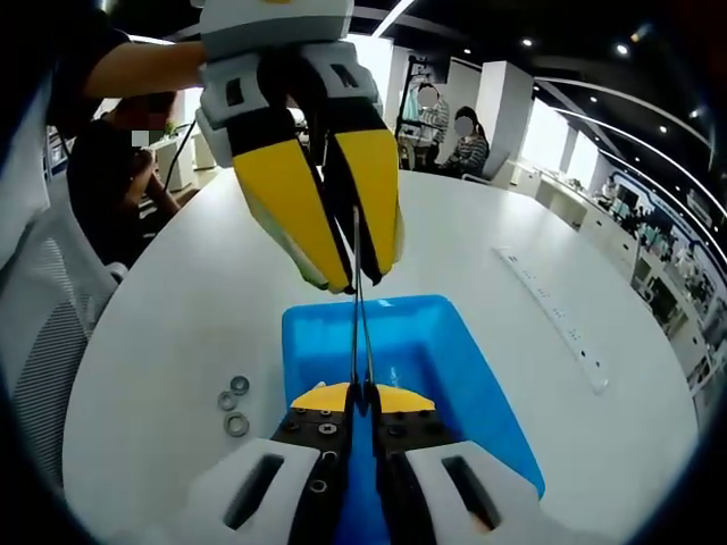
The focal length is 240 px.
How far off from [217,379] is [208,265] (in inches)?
6.20

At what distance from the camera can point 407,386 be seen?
0.168m

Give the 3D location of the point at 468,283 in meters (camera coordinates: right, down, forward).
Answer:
(0.130, 0.007, 0.281)

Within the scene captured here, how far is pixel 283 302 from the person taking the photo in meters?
0.222

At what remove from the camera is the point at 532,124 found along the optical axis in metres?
3.141

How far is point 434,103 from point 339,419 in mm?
2226

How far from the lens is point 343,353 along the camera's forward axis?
0.179m

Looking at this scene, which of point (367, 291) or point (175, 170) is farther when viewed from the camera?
point (175, 170)

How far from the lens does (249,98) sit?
6.2 centimetres

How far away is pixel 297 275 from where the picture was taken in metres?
0.255

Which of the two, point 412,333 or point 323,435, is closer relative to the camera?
point 323,435

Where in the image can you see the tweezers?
(358, 307)

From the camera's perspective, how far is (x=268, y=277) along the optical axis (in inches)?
9.67

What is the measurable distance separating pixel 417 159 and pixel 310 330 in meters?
2.357

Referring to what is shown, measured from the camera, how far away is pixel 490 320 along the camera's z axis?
0.235 meters

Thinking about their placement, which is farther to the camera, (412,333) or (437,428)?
(412,333)

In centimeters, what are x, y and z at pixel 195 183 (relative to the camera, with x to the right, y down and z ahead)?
(-236.6, -132.1, 256.8)

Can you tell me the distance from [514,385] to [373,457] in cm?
14.1
